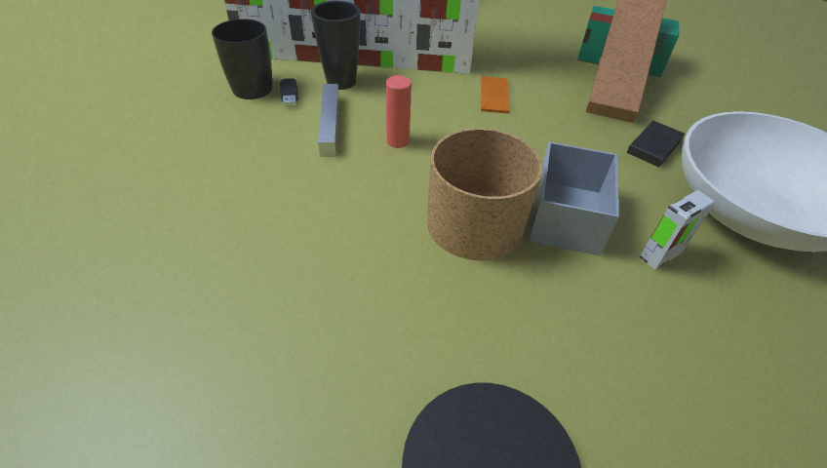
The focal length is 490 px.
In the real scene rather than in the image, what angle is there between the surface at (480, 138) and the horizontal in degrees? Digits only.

90

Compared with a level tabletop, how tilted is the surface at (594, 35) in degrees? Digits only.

90

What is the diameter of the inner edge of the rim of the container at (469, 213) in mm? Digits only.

72

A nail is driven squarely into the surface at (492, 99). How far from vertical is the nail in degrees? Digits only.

0

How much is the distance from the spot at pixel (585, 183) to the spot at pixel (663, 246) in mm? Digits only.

88

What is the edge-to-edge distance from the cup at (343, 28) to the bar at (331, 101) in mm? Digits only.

13

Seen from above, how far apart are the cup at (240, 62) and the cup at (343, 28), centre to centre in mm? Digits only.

90

